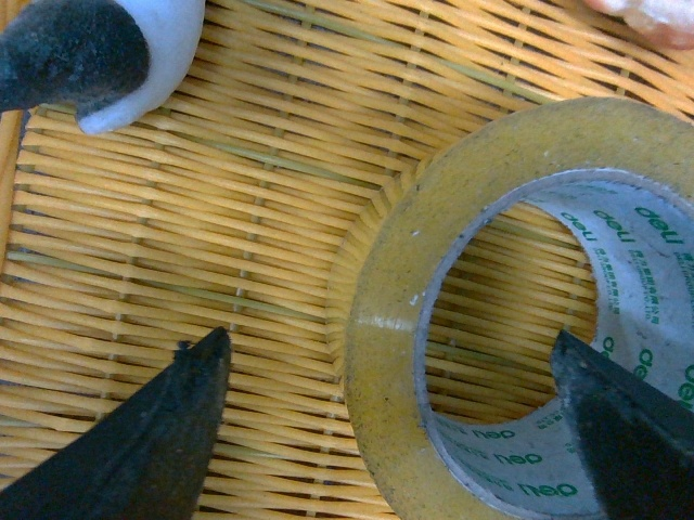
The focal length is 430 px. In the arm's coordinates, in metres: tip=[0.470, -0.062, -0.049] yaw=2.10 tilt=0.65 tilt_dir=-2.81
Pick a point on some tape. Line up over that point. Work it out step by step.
Tape: at (603, 165)
Spot straight below the gripper: (390, 345)
Error right in the image ≈ 0.041 m
Error up in the image ≈ 0.040 m
Image right, in the arm's axes = (cos(yaw), sin(yaw)) = (cos(2.10), sin(2.10)) = (-0.505, 0.863)
Image up, in the arm's axes = (-sin(yaw), cos(yaw)) = (-0.863, -0.505)
Move = error right × image right + error up × image up = 0.041 × (-0.505, 0.863) + 0.040 × (-0.863, -0.505) = (-0.055, 0.015) m
Goal = tip + move = (0.470, -0.062) + (-0.055, 0.015) = (0.415, -0.047) m
Length of the move = √((-0.055)² + 0.015²) = 0.057 m
Lined up before moving (within 0.02 m)? 0.057 ≥ 0.02, so no
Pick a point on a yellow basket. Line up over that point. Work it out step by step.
Yellow basket: at (175, 226)
Spot straight below the gripper: (390, 345)
Error right in the image ≈ -0.057 m
Error up in the image ≈ 0.031 m
Image right, in the arm's axes = (cos(yaw), sin(yaw)) = (cos(2.10), sin(2.10)) = (-0.505, 0.863)
Image up, in the arm's axes = (-sin(yaw), cos(yaw)) = (-0.863, -0.505)
Move = error right × image right + error up × image up = -0.057 × (-0.505, 0.863) + 0.031 × (-0.863, -0.505) = (0.002, -0.065) m
Goal = tip + move = (0.470, -0.062) + (0.002, -0.065) = (0.472, -0.127) m
Length of the move = √(0.002² + (-0.065)²) = 0.065 m
Lined up before moving (within 0.02 m)? 0.065 ≥ 0.02, so no
